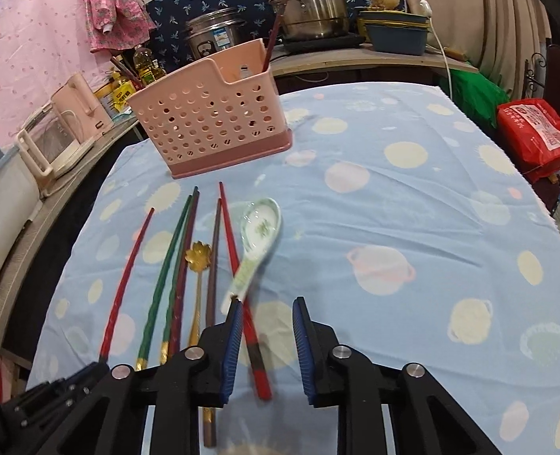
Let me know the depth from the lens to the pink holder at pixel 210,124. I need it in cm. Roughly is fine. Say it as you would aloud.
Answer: Twenty-eight centimetres.
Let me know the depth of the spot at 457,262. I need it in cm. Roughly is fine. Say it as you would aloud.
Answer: Fifteen centimetres.
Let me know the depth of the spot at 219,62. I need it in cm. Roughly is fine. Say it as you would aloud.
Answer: Twenty-six centimetres.
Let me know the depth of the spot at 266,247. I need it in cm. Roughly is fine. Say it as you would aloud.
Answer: Twenty centimetres.
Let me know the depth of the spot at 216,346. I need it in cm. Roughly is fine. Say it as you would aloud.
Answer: Eight centimetres.
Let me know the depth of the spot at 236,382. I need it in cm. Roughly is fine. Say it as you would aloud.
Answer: Fourteen centimetres.
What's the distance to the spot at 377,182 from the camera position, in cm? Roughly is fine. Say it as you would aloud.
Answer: Twenty-three centimetres.
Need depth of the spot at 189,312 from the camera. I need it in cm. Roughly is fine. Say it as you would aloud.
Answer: Eighteen centimetres.
